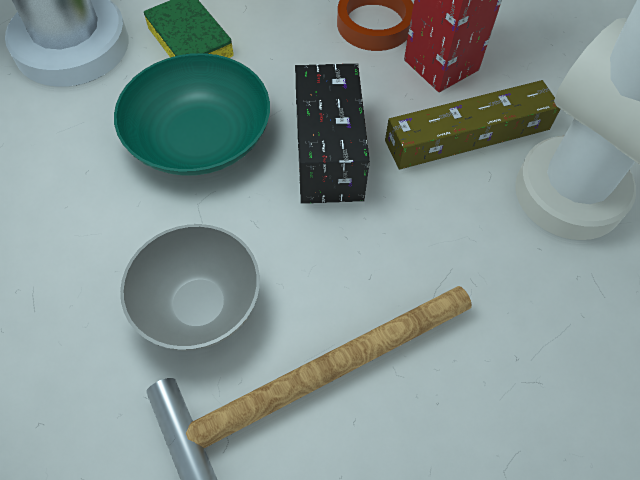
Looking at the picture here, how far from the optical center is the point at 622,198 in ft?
2.017

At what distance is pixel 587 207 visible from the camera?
23.96 inches

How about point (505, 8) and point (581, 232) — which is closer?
point (581, 232)

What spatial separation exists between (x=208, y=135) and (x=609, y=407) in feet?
1.628

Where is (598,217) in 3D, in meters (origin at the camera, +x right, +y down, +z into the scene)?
(0.279, -0.023, 0.603)

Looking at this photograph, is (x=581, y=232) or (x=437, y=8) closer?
(x=581, y=232)

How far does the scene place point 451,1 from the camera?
0.629 metres

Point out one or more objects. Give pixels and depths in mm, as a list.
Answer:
- bowl (192, 114): 704 mm

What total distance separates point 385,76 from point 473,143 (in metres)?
0.148

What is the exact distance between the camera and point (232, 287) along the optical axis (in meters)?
0.591

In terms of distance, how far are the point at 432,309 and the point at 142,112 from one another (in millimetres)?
394

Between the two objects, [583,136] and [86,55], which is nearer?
[583,136]

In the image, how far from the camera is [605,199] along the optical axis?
0.614 metres

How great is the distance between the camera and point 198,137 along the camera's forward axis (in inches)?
27.04

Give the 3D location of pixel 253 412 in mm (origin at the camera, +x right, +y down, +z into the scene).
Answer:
(-57, 148, 514)

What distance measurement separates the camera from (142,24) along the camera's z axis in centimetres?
78.4

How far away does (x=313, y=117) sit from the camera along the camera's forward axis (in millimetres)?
615

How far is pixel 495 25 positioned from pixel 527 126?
18.9 cm
